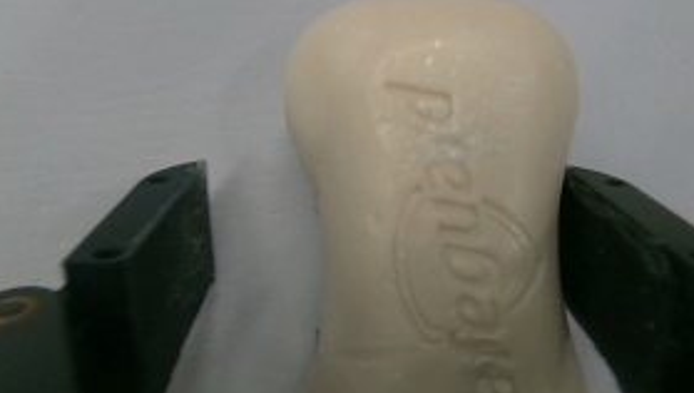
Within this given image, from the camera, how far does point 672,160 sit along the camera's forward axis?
4.60 inches

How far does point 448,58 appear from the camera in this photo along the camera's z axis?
84 millimetres

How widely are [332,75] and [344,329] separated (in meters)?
0.040

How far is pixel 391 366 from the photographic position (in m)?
0.072

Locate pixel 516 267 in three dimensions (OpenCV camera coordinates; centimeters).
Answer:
(2.5, 1.0, 7.9)

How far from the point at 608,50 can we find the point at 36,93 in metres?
0.122

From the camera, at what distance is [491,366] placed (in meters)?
0.071

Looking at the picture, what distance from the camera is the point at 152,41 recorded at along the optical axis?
0.114 meters

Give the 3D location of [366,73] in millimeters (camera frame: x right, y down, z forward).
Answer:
(3, -19, 84)

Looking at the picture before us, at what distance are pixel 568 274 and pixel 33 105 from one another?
10.9 centimetres

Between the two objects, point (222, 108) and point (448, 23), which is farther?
point (222, 108)

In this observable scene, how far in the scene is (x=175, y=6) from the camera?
0.115 m

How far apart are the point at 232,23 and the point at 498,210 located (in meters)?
0.069

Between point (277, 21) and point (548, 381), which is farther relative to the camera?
point (277, 21)

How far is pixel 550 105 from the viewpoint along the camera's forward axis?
0.087 metres

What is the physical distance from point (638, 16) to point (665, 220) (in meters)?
0.065

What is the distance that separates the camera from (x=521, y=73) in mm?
85

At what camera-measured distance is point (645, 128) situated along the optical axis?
0.385ft

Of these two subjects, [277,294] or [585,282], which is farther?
[277,294]

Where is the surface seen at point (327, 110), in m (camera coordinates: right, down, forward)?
(-0.003, -0.014, 0.087)

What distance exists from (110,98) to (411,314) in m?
0.079
